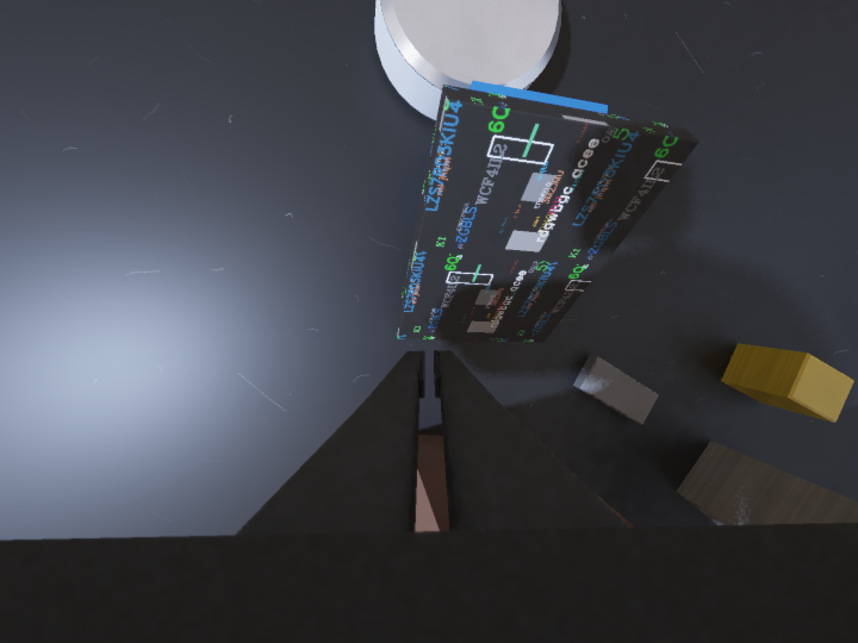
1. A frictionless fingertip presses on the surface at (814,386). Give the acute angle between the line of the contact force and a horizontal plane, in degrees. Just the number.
90
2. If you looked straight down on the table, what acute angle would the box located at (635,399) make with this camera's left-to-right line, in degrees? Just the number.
30
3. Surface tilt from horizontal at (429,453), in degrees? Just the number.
90
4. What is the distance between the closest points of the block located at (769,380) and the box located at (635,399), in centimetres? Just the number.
5.5
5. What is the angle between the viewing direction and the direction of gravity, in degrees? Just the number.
12
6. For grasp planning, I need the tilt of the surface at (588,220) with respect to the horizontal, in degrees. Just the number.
48
